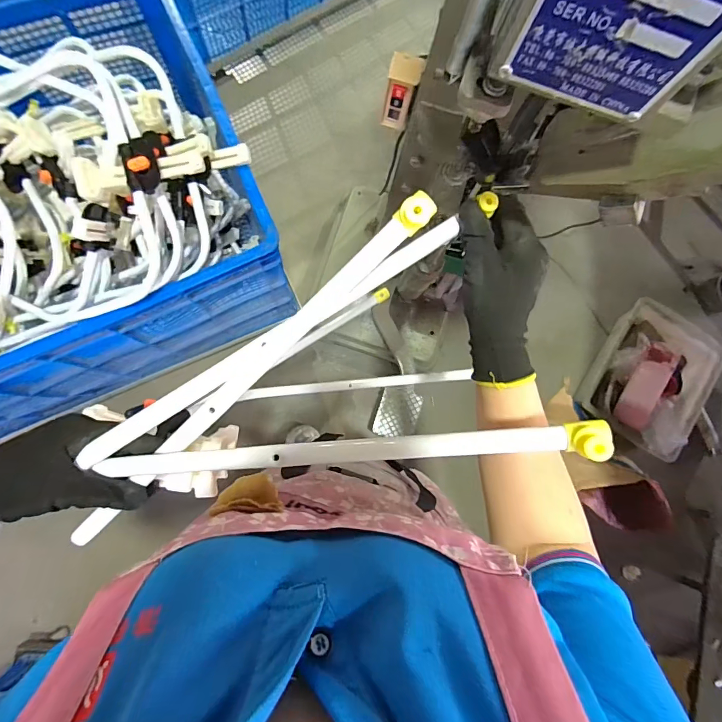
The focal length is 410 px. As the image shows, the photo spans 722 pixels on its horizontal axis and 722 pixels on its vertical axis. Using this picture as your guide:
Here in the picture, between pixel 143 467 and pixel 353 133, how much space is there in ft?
4.90

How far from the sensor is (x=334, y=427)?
141.2 centimetres

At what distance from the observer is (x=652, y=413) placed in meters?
1.40

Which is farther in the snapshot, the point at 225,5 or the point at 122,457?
the point at 225,5

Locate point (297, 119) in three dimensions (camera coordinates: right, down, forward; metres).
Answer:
(-0.238, -0.902, 1.537)

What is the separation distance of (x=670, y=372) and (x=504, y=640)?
151.9 centimetres

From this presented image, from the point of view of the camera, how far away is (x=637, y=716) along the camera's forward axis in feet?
0.68

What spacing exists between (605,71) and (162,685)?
0.32m

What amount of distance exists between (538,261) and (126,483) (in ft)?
1.25

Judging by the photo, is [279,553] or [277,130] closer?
[279,553]

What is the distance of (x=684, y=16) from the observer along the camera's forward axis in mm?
149

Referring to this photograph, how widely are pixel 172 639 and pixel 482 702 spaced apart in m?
0.14

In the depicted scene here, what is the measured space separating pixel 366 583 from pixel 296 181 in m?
1.56

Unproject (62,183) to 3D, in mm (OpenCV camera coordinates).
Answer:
(-553, -328, 763)

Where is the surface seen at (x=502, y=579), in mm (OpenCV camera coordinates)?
(73, 114, 214)

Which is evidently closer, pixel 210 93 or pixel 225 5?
pixel 210 93

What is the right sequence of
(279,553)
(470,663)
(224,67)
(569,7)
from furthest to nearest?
(224,67)
(279,553)
(470,663)
(569,7)

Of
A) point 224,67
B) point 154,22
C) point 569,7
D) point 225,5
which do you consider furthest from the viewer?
point 224,67

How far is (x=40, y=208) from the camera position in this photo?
0.78m

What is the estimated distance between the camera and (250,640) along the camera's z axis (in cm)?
18.7

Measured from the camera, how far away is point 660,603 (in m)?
1.33

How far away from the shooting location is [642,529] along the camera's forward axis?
125.0 cm

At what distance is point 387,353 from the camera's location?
51.56 inches
